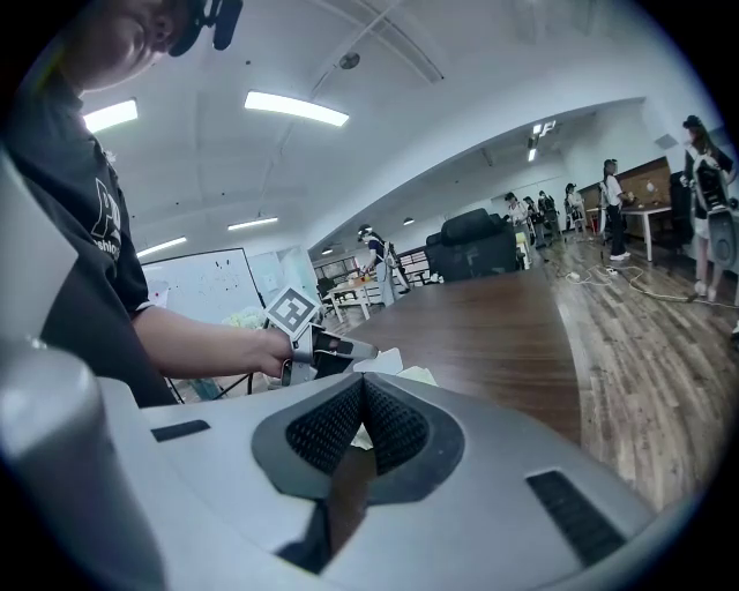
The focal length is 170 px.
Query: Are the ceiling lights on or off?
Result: Switched on
Query: What's the spatial distance between the spot at (397, 366) and the surface at (253, 293)?
Result: About 2.06 m.
Query: Find the distance between the surface at (307, 394) and the camera.
Result: About 0.07 m.
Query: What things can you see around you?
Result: I can see a wooden table, a black office chair, a whiteboard, ceiling lights, a gripper with a square marker, and several people.
Query: Which is closer to the camera if you compare the surface at (253, 293) and the spot at (397, 366)?
Result: The spot at (397, 366).
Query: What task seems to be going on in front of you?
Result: Someone seems to be using hand-held grippers to handle small pale items on a wooden table.
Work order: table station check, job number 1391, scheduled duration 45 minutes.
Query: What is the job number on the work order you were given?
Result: The job number is 1391.
